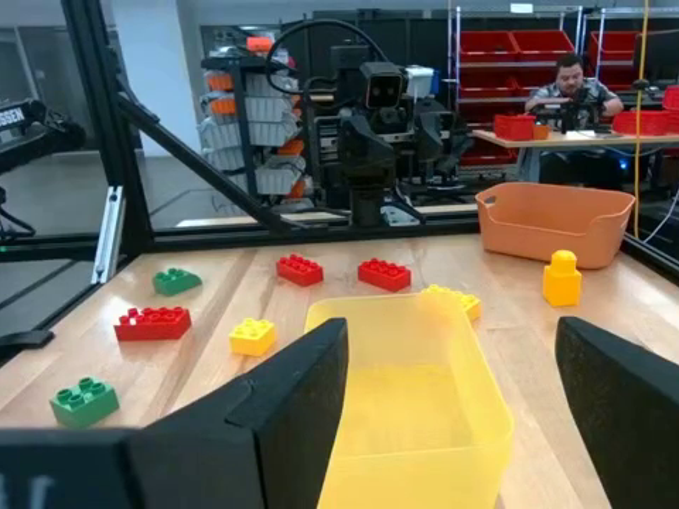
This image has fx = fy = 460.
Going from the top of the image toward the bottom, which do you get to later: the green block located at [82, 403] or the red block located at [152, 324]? the green block
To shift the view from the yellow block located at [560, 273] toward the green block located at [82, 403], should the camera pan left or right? left
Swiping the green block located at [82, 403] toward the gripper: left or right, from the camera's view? right
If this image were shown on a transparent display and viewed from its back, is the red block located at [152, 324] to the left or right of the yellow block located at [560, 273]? right
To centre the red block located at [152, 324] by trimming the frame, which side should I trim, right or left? right
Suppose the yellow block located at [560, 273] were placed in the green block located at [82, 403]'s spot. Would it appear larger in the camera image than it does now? yes
